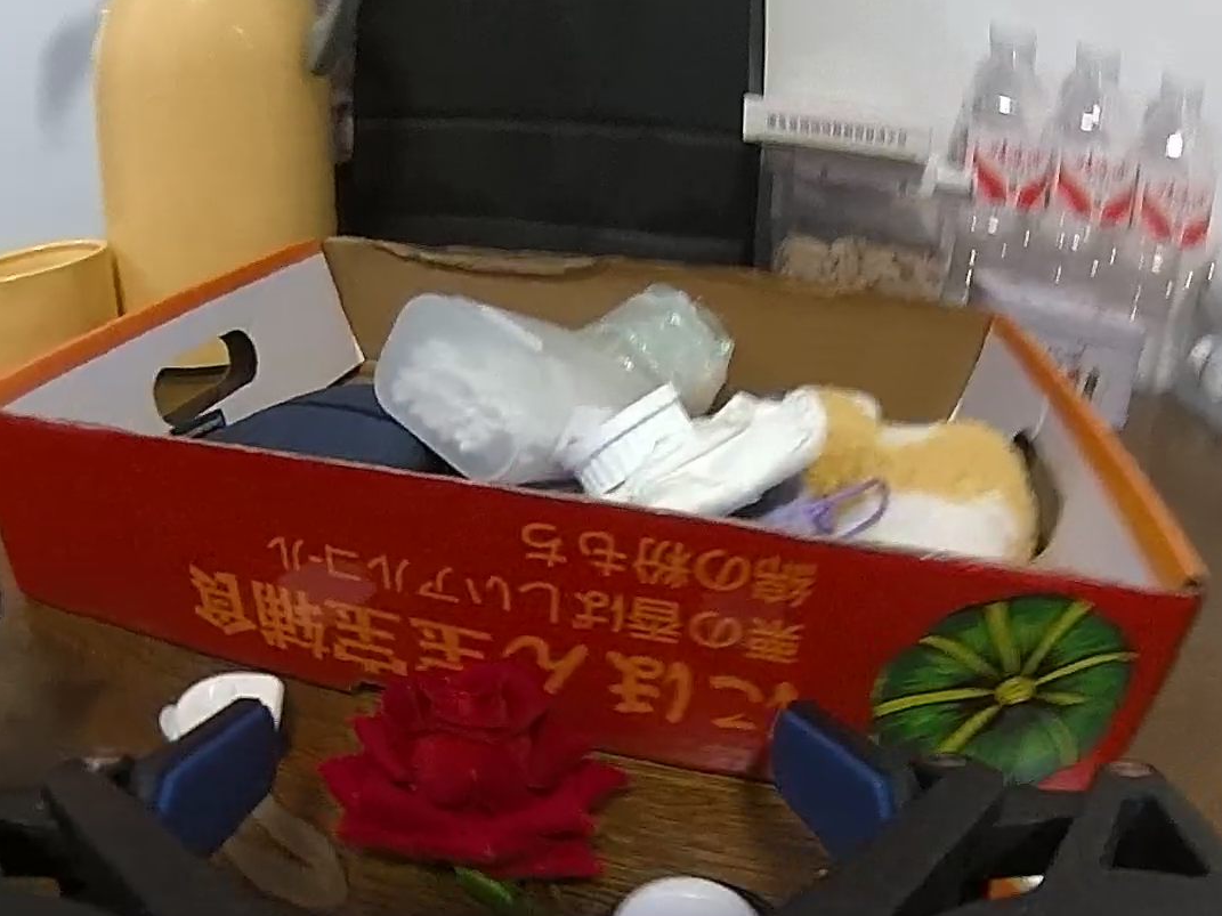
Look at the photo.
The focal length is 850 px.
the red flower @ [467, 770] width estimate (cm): 5.3
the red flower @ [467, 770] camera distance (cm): 15.7
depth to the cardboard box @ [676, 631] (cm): 17.5
